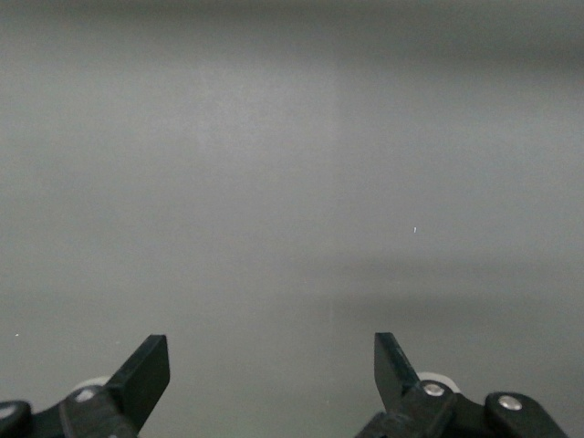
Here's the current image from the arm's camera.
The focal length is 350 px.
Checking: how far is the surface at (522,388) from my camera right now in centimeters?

around 59.8 cm

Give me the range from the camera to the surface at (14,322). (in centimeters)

around 63.1 cm

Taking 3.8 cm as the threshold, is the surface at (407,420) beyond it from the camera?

yes

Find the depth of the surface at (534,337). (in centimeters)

around 58.5 cm

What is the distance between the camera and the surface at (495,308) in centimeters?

around 58.2 cm

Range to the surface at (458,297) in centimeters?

around 58.2 cm

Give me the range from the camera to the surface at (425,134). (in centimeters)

around 54.9 cm

